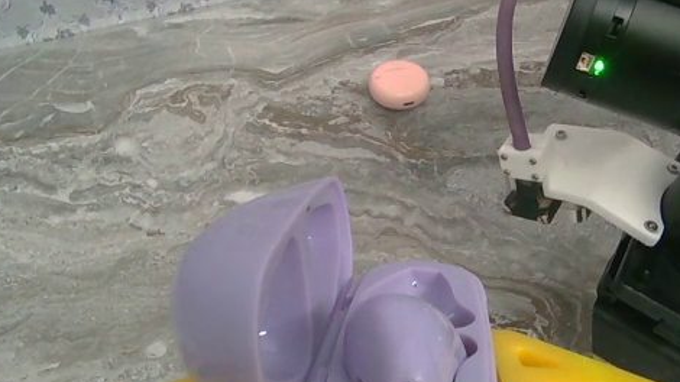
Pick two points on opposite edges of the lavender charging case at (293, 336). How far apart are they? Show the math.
True span ≈ 3.5 cm
Edges: (177, 336), (491, 336)
Span in pixels = 491 - 177 = 314 px
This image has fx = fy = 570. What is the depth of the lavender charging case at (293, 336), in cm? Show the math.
Distance = focal length × true span / span in pixels = 570 × 3.5 / 314 = 6.4 cm
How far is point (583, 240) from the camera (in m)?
0.369
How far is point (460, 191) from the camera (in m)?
0.397
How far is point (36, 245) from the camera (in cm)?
35.2
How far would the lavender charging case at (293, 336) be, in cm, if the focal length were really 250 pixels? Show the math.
Distance = focal length × true span / span in pixels = 250 × 3.5 / 314 = 2.8 cm
